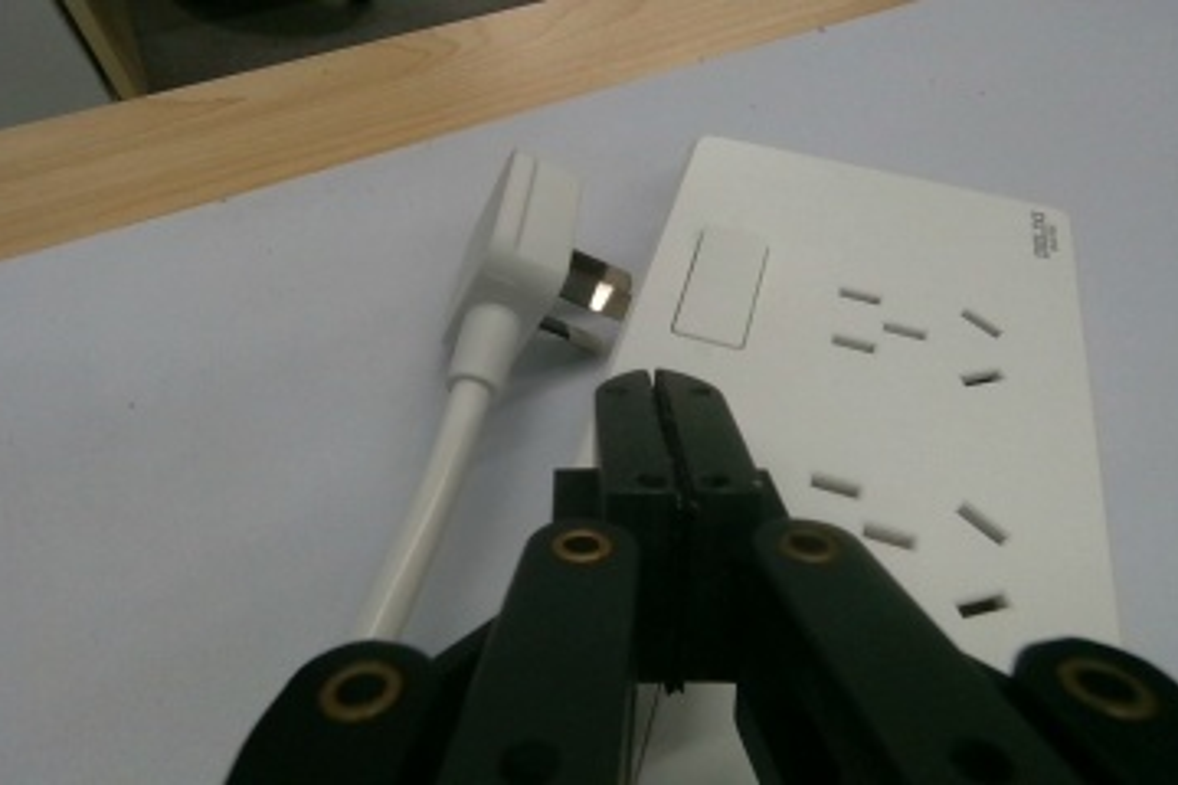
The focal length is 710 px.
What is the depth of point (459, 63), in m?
0.265
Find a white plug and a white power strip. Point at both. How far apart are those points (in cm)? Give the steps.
White plug: pixel (531, 246), depth ≈ 13.4 cm
White power strip: pixel (934, 394), depth ≈ 12.6 cm
Gap in the image plane ≈ 7.7 cm
Depth gap = 13.4 - 12.6 = 0.8 cm
Distance = √(gap in the image plane² + depth gap²) = √(7.7² + 0.8²) = 7.7 cm
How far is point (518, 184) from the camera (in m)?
0.140
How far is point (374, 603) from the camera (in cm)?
10.1
